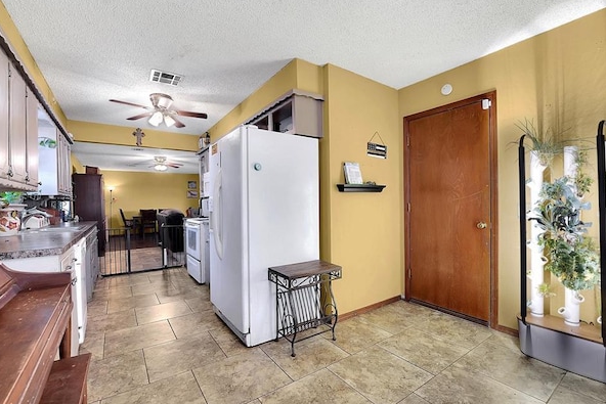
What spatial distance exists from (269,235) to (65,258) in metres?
1.50

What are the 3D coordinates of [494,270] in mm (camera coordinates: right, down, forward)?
(1909, 682, 2684)

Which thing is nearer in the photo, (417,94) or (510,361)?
(510,361)

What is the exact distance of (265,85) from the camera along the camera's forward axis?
3.48 meters

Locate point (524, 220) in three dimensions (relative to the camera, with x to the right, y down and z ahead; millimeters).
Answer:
(1827, 153, 2225)

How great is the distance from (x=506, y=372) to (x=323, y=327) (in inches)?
59.3

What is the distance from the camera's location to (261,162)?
2.48 metres

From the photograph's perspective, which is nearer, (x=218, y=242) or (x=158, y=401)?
(x=158, y=401)

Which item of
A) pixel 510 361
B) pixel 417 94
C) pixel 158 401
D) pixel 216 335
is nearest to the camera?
pixel 158 401

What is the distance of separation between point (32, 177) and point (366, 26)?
319 cm

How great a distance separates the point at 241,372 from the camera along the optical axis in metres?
2.04

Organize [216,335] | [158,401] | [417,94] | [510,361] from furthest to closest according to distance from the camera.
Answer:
[417,94], [216,335], [510,361], [158,401]

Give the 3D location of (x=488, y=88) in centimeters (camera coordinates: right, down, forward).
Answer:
(187, -114, 274)

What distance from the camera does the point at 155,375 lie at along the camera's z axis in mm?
2011

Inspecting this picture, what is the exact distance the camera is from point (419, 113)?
3320 millimetres

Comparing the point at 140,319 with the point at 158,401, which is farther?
the point at 140,319

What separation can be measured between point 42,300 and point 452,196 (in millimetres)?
3332

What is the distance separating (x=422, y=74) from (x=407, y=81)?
20 cm

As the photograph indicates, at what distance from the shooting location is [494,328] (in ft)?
8.75

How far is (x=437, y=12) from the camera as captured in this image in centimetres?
217

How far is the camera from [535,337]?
7.02 ft

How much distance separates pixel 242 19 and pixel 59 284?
2.20 metres

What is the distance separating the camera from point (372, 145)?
10.7 ft
